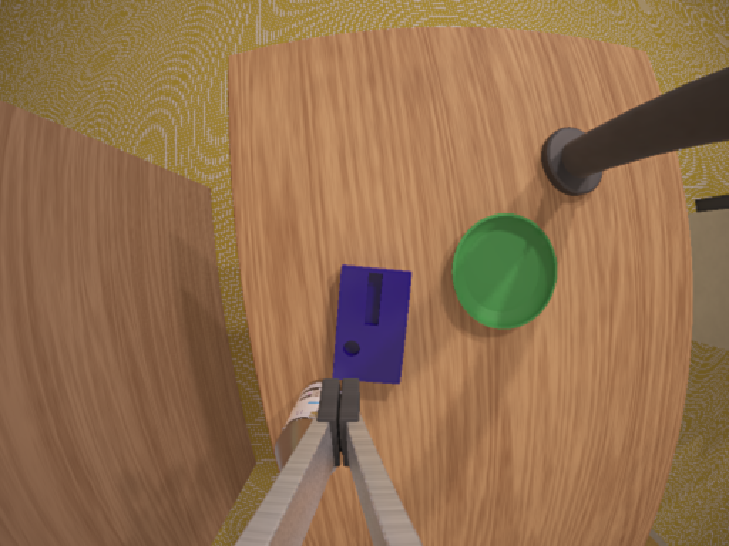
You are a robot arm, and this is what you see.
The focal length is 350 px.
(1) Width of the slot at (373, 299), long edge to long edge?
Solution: Around 1.5 centimeters
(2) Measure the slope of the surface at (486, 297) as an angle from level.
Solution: Around 1°
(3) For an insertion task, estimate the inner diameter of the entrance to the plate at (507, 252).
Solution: Around 12.8 centimeters
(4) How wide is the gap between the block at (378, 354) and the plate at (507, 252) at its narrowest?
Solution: Around 4.6 centimeters
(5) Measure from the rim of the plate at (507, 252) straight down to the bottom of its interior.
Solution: Around 1.6 centimeters
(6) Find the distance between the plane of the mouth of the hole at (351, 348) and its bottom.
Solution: Around 1.5 centimeters
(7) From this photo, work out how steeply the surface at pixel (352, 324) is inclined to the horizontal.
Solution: Around 0°
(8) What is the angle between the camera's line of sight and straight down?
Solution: Around 3°
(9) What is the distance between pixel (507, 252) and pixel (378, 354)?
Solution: Around 19.4 centimeters
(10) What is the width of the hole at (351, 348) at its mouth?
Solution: Around 1.8 centimeters
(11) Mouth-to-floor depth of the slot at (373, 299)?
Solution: Around 1.4 centimeters
